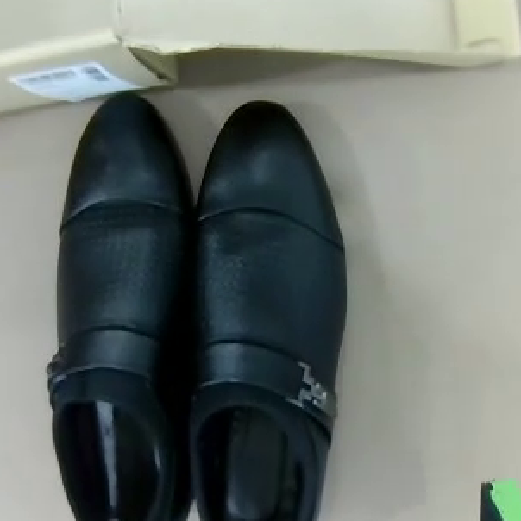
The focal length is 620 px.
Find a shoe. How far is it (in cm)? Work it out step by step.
Location: (269, 269)
Endpoints: (198, 344), (338, 348)
Size in pixels = √((338 − 198)² + (348 − 344)²) = 140 px
Actual size ≈ 8.1 cm
Distance = focal length × actual size / size in pixels = 620 × 8.1 / 140 = 35.9 cm
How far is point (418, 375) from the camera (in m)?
0.39
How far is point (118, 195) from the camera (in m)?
0.34
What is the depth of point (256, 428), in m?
0.36
